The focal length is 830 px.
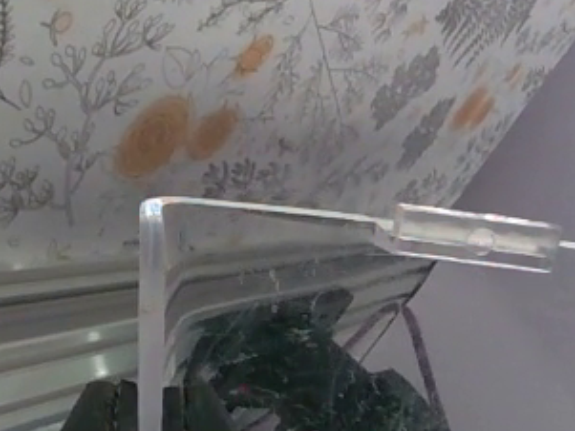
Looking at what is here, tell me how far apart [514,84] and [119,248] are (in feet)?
1.402

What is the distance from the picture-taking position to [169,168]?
1.144ft

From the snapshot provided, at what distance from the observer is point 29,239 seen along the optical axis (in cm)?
30.2

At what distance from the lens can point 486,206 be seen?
807 millimetres

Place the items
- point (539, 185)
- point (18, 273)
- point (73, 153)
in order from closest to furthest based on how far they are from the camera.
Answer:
point (73, 153) → point (18, 273) → point (539, 185)

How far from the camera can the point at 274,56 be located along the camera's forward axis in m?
0.355

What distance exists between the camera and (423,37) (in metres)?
0.473

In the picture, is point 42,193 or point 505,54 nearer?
point 42,193

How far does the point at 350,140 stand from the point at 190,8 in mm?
217

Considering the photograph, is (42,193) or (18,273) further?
(18,273)

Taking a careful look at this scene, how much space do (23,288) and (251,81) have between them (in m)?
0.129

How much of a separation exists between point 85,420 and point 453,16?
1.445 feet

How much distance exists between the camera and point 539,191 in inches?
31.00

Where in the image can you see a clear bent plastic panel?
(507,410)

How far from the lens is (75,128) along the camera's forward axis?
0.915 feet

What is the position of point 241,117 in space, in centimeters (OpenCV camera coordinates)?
(-2.1, -4.4, 36.9)

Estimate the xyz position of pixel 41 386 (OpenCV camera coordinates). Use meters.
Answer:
(-0.114, 0.079, 0.377)

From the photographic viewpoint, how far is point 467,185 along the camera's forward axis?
810mm
